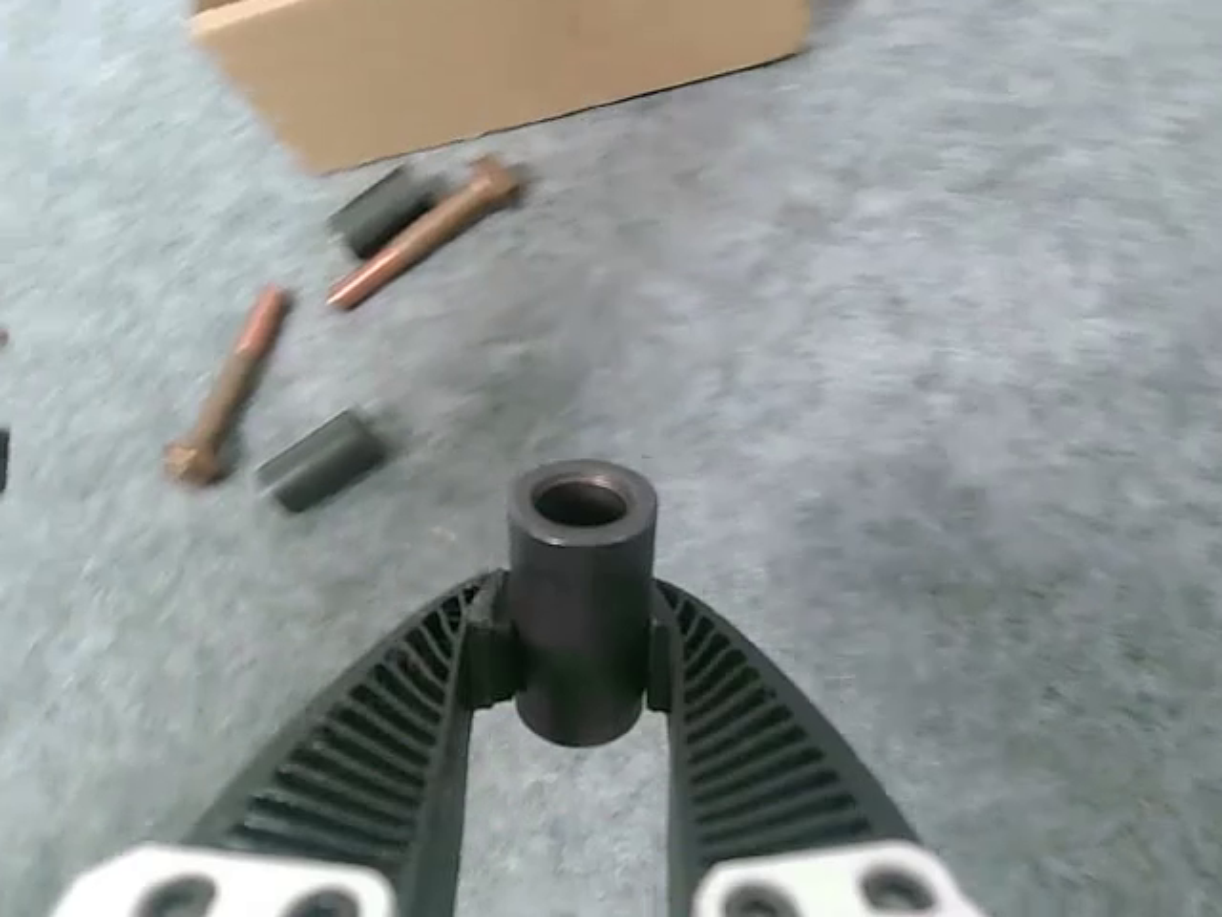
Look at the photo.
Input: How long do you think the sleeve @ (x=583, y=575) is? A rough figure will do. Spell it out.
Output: Forty millimetres.
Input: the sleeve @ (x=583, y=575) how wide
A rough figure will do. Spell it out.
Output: Nineteen millimetres.
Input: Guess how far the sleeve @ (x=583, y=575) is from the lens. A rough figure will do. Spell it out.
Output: One hundred eight millimetres.
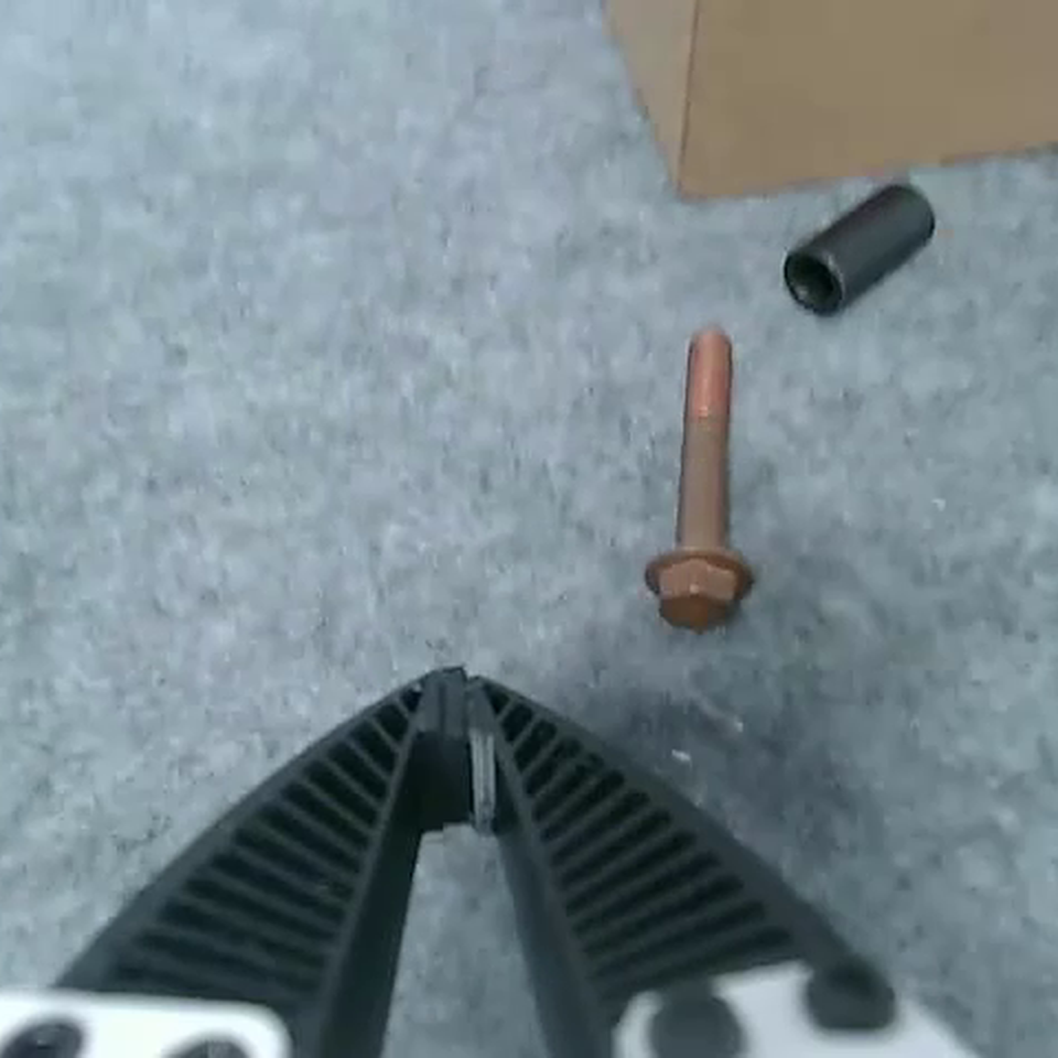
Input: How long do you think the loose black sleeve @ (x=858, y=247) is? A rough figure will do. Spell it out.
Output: Thirty-eight millimetres.
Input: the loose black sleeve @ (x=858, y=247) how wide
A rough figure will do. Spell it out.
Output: Seventeen millimetres.
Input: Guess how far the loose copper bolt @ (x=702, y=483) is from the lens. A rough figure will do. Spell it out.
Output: Two hundred four millimetres.
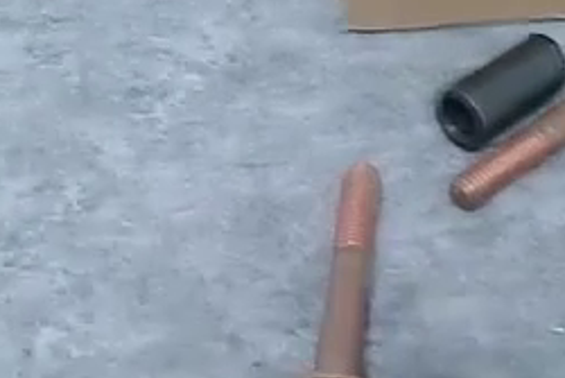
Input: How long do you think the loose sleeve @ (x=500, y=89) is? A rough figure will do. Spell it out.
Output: Thirty-seven millimetres.
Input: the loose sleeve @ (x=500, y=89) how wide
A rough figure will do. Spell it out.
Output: Eighteen millimetres.
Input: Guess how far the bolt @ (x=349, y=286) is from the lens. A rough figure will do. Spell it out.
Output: Two hundred twenty-six millimetres.
